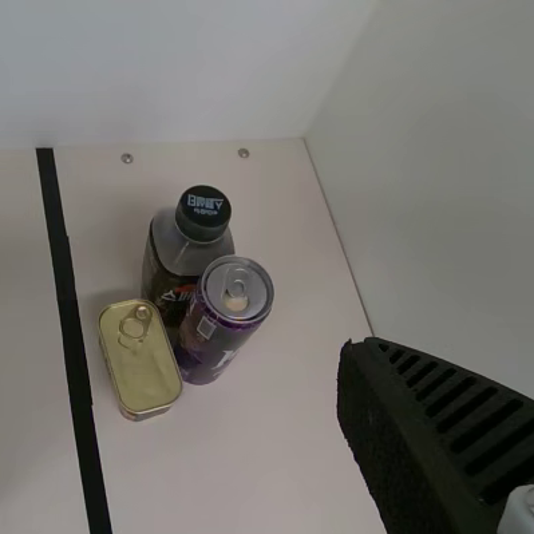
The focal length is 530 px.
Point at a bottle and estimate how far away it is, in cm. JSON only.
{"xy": [189, 237], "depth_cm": 39.4}
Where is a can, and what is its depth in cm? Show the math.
Location: (233, 297)
Edge pixels: (191, 307), (250, 335)
Size in the image = sqrt((250 - 191)**2 + (335 - 307)**2) = 65 px
Real size ~ 4.8 cm
Depth = focal length * real size / size in the image = 530 * 4.8 / 65 = 39.1 cm
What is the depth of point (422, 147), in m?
0.46
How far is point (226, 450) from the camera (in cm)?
48.7
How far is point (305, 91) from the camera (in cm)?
58.6
